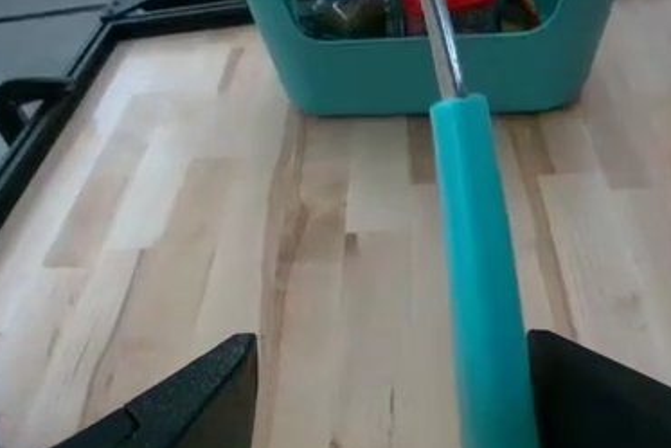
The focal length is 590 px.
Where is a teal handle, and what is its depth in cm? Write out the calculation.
Pixel: (495, 389)
Edge pixels: (453, 341), (522, 332)
Apparent span = √((522 − 453)² + (341 − 332)²) = 70 px
Real span ≈ 1.0 cm
Depth = focal length × real span ÷ apparent span = 590 × 1.0 ÷ 70 = 8.4 cm
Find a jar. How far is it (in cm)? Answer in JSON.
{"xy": [351, 8], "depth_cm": 42.4}
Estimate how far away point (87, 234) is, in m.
0.43
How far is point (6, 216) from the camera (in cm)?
45.7
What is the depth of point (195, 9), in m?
0.64
